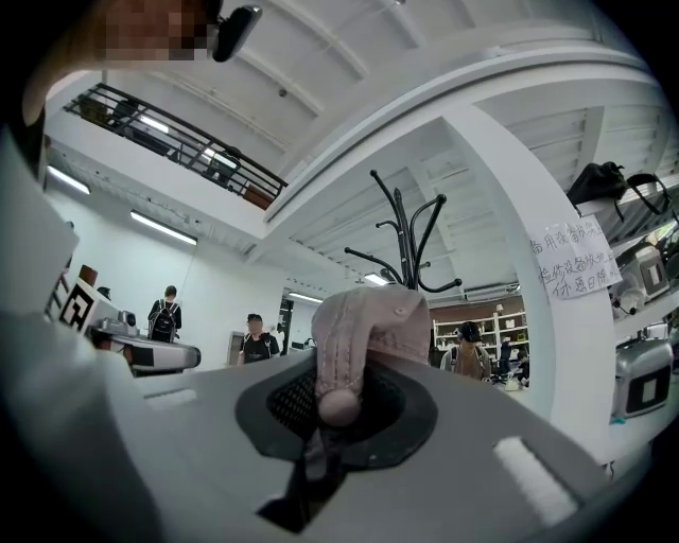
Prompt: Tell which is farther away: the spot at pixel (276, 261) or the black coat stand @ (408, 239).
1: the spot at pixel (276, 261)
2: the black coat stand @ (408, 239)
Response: 1

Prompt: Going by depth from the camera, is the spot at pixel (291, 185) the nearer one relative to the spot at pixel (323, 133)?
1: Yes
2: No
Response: 1

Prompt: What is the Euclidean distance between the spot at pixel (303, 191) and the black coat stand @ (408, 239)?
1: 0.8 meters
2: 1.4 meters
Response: 2

